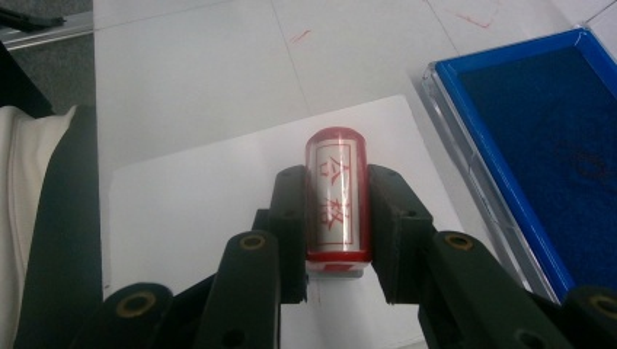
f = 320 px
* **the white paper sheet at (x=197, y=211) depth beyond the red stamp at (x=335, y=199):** 48 millimeters
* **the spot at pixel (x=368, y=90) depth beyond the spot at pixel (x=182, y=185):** 23 millimeters
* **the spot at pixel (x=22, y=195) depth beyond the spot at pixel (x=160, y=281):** 94 millimeters
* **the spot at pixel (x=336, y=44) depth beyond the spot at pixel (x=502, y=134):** 40 millimeters
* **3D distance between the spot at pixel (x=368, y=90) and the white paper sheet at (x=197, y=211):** 106 millimeters
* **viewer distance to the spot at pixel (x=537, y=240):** 122 millimeters
